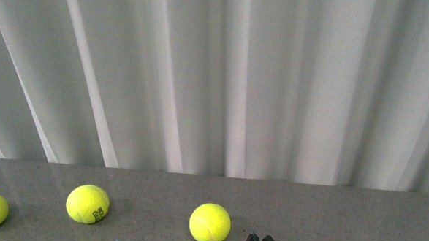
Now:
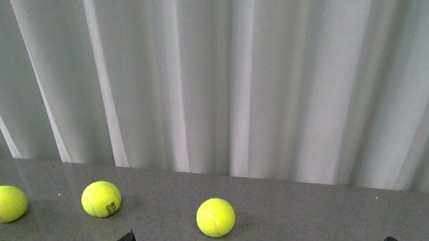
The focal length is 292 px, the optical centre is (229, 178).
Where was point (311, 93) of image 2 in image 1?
[311, 90]
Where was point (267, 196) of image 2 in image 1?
[264, 198]
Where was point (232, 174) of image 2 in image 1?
[227, 175]
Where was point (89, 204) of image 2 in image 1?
[74, 210]
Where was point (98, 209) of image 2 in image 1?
[84, 216]
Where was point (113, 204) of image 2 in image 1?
[100, 209]
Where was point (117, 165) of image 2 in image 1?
[106, 166]
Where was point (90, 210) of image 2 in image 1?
[75, 216]
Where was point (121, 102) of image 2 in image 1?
[109, 100]
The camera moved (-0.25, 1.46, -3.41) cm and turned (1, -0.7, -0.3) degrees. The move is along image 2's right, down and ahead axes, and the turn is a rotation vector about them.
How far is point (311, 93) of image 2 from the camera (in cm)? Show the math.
Same point in image 1: (311, 90)
Lens distortion: small
Without the rotation = (311, 90) rotated by (-1, 0.7, 0.3) degrees = (315, 96)
Shift in x = 315 - 311 = 4 px, too small to triangulate
Depth ≈ 60.7 cm
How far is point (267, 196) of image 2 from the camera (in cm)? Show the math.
Same point in image 1: (264, 198)
Lens distortion: small
Without the rotation = (264, 198) rotated by (-1, 0.7, 0.3) degrees = (268, 203)
Shift in y = 203 - 196 = 7 px, too small to triangulate
Depth ≈ 65.1 cm
